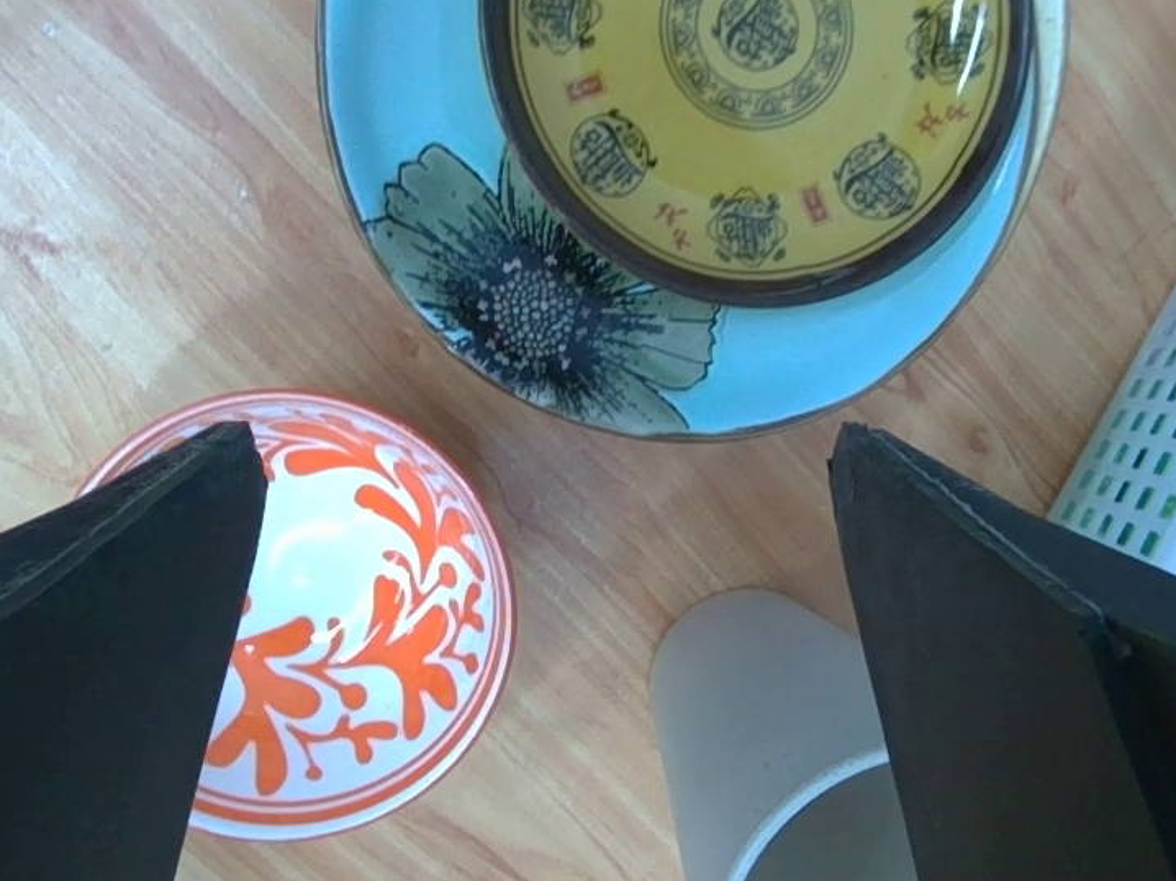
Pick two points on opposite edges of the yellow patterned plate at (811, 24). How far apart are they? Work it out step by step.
Physical size ≈ 14.9 cm
Edges: (483, 24), (1029, 24)
Size in the image = 1029 − 483 = 546 px
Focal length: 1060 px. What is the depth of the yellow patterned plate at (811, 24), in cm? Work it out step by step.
Distance = focal length × physical size / size in the image = 1060 × 14.9 / 546 = 28.9 cm
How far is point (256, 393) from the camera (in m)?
0.29
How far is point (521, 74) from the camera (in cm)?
27.3
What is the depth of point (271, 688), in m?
0.30
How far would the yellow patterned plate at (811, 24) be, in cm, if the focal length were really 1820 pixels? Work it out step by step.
Distance = focal length × physical size / size in the image = 1820 × 14.9 / 546 = 49.7 cm
